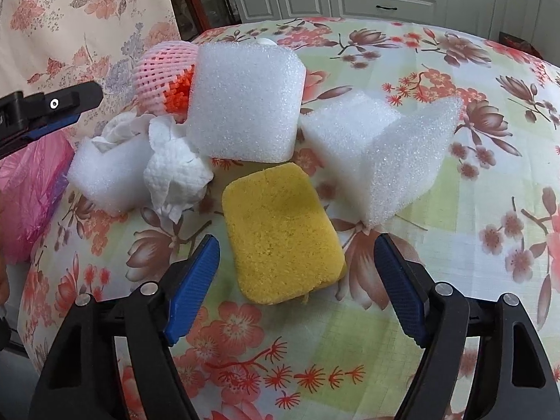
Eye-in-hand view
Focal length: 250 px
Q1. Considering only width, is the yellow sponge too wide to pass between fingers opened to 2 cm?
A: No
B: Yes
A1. B: Yes

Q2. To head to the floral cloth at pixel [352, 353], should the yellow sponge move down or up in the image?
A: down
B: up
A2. A: down

